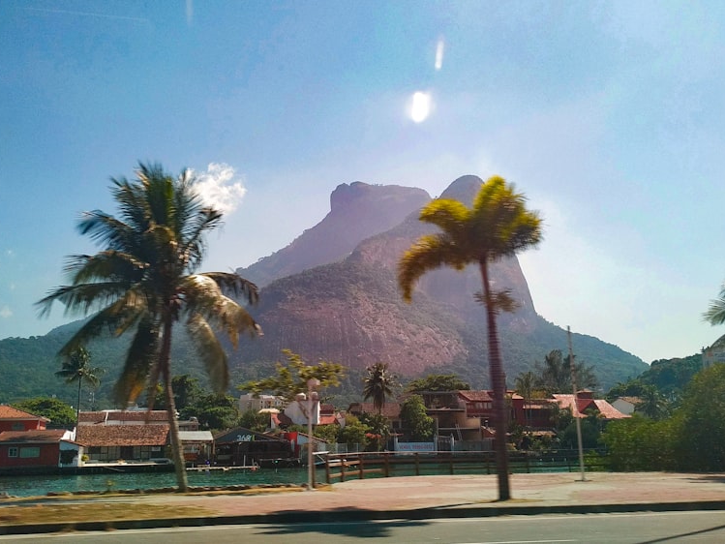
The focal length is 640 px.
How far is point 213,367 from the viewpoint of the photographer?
19025 millimetres

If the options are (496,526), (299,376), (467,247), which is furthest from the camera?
(299,376)

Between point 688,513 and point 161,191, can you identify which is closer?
point 688,513

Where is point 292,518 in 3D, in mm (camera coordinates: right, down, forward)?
(-1312, 4644, 12017)

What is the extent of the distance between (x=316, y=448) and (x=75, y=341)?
60338 mm

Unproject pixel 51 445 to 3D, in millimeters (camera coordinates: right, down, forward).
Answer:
(-35062, 19610, 72548)

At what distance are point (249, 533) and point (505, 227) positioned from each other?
29.8ft

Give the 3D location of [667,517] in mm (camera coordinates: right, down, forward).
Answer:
(5866, 4720, 12100)

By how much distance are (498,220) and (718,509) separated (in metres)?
7.83

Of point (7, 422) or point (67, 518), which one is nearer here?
point (67, 518)

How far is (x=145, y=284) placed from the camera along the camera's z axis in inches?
733

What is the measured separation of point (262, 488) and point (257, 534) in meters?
9.55

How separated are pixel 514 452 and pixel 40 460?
53.4 meters

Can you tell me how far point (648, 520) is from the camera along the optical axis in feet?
38.4

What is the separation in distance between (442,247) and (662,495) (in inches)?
309

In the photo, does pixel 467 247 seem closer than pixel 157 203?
Yes

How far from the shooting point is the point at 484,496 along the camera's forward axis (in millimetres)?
15500

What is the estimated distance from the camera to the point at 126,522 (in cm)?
1110

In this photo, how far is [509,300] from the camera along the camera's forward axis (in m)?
15.8

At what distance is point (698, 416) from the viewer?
99.2 feet

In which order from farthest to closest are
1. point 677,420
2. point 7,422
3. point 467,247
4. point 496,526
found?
point 7,422 → point 677,420 → point 467,247 → point 496,526

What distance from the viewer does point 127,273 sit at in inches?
728

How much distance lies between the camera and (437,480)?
22042 mm
